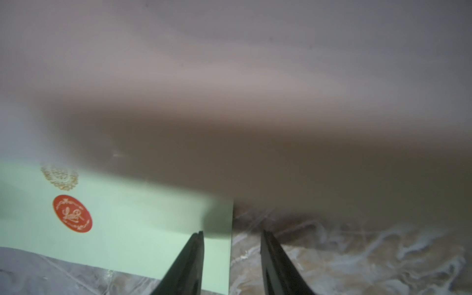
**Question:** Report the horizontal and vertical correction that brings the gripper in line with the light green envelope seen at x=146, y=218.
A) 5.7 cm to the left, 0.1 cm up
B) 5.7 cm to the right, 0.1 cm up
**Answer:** A

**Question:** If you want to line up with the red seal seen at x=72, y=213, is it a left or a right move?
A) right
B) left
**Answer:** B

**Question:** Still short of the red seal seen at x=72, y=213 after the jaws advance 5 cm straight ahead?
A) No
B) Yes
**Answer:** A

